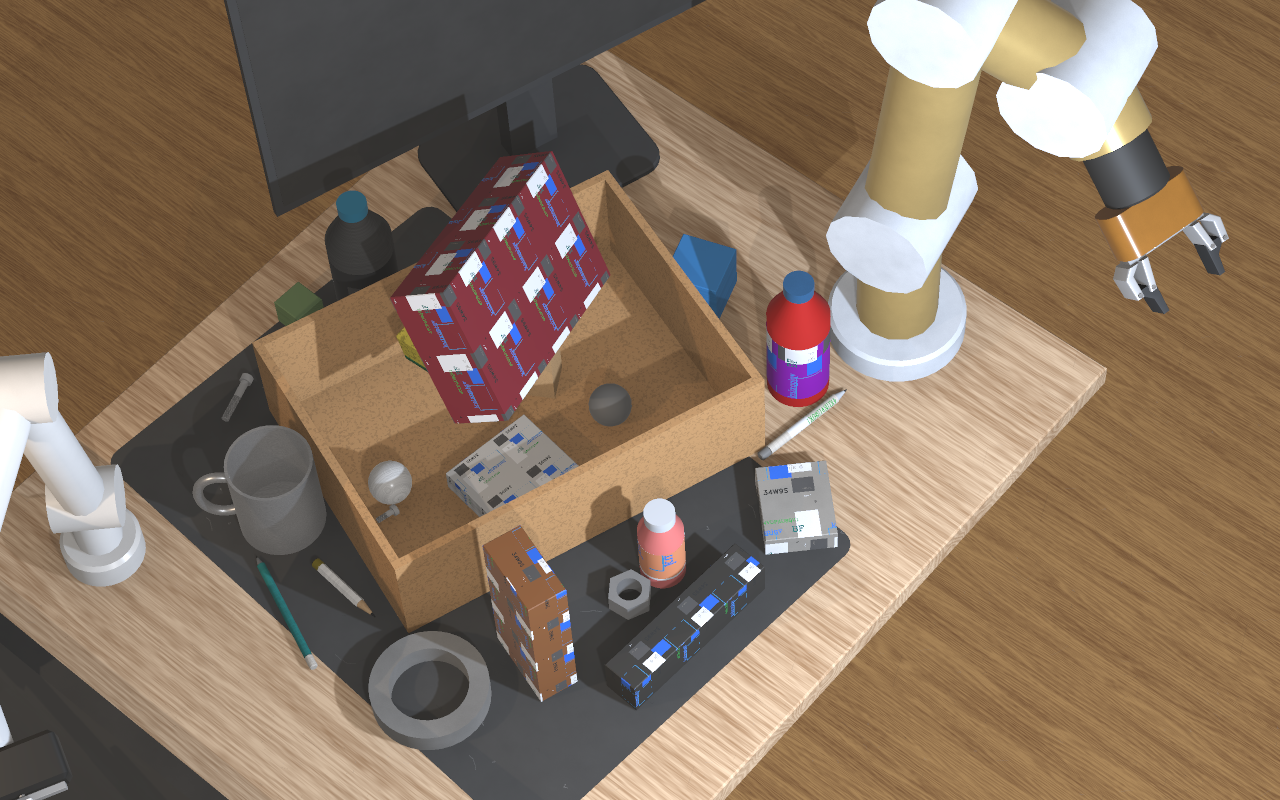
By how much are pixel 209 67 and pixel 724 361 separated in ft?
5.67

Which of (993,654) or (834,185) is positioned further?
(834,185)

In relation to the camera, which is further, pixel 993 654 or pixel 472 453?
pixel 993 654

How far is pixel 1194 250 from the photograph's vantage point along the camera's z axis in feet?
13.60

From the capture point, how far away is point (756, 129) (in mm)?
4296

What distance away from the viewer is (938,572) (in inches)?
152.59

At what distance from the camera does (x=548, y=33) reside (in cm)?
299.9

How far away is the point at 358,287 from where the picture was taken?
2.96 meters

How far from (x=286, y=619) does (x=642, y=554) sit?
0.35 metres

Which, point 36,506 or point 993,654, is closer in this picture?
point 36,506

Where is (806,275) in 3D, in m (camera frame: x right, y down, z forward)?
(0.160, -0.119, 2.847)

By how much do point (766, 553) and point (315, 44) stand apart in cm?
65.0

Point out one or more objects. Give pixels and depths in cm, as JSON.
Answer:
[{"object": "box", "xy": [508, 467], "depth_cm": 290.4}, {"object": "pen", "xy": [800, 425], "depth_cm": 294.2}]

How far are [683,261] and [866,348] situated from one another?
0.21 meters

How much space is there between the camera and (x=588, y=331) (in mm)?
3022

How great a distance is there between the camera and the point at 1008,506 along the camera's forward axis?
3927mm

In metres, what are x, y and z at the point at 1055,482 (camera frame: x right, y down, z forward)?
(0.552, 0.110, 3.945)

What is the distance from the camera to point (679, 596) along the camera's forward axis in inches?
110.25
